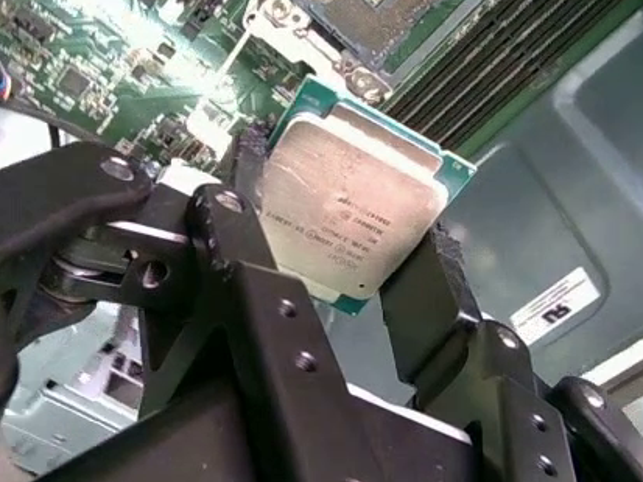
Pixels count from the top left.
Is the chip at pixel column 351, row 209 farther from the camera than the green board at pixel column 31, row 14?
no

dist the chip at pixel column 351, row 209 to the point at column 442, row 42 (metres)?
0.149 metres

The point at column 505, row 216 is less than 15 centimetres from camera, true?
no

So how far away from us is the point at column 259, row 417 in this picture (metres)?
0.073 metres

